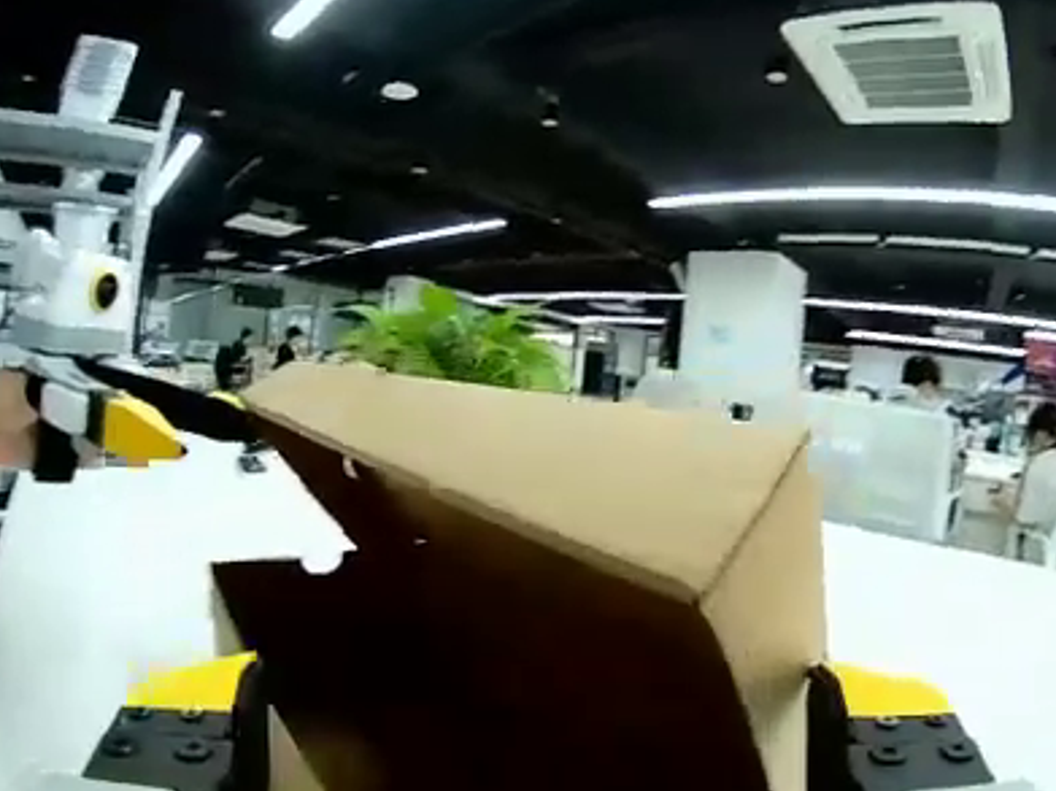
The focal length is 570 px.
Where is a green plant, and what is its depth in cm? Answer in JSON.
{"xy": [446, 336], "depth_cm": 84.0}
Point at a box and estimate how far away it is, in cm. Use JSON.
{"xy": [541, 732], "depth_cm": 29.5}
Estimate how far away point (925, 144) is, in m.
2.382
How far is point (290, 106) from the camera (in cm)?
330.1
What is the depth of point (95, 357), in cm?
28.8
